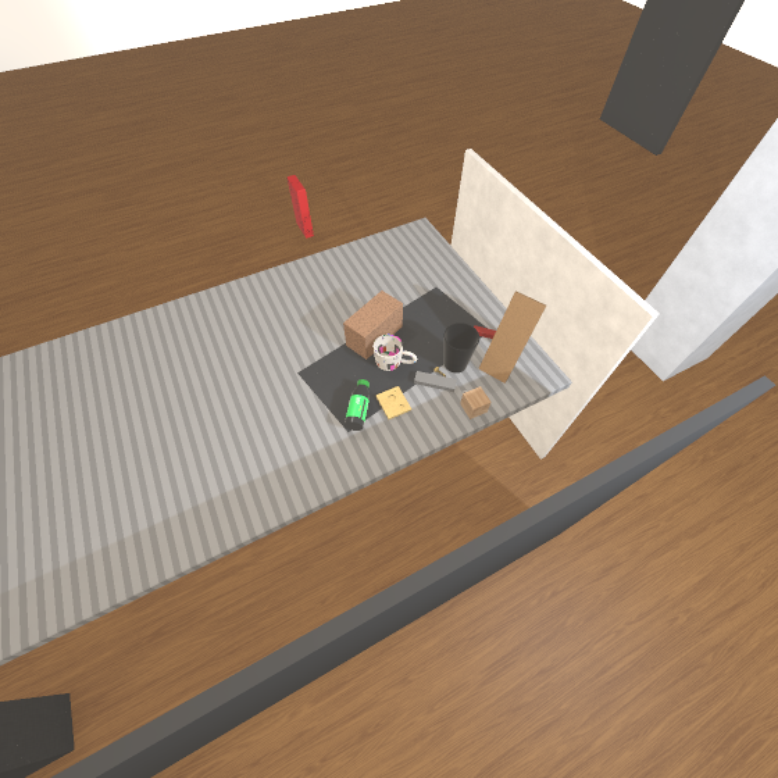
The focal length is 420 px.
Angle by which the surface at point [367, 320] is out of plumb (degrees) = 90
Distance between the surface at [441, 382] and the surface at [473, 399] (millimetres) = 102
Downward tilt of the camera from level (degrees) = 58
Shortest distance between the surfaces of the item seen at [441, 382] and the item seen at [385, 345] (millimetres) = 22
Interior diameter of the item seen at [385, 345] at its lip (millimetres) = 67
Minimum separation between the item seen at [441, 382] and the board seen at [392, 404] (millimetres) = 42
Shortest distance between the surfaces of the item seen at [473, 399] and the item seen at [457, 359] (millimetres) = 75
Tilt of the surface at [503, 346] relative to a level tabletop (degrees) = 63
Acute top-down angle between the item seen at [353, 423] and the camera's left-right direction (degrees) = 81
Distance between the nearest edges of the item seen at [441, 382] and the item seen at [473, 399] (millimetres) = 35
